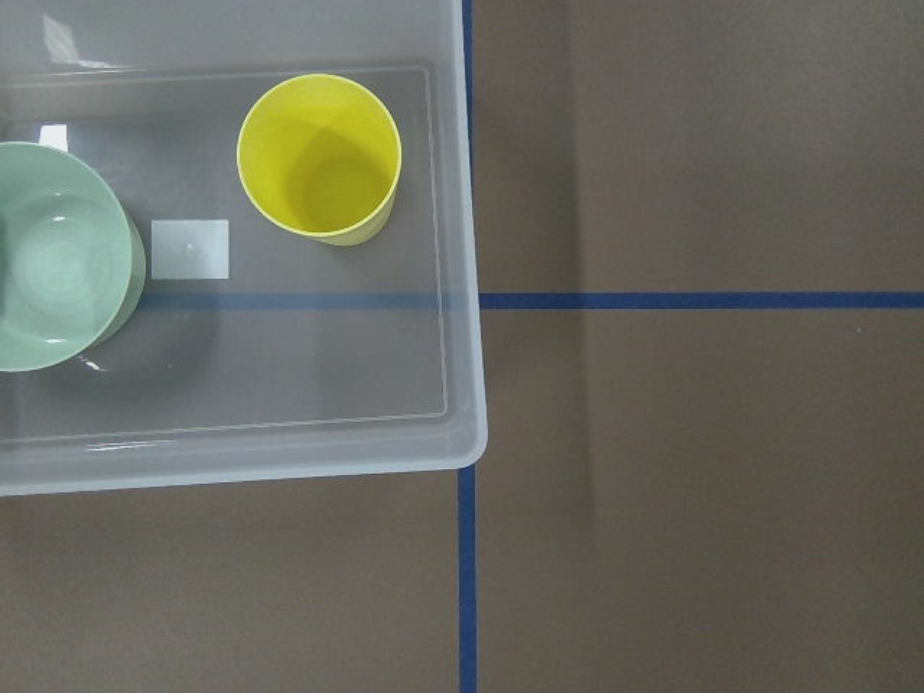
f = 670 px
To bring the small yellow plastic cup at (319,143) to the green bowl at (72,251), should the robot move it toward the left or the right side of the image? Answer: Left.
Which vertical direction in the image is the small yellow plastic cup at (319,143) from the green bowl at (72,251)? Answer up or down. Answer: Up.
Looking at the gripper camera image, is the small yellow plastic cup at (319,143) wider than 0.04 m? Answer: Yes.
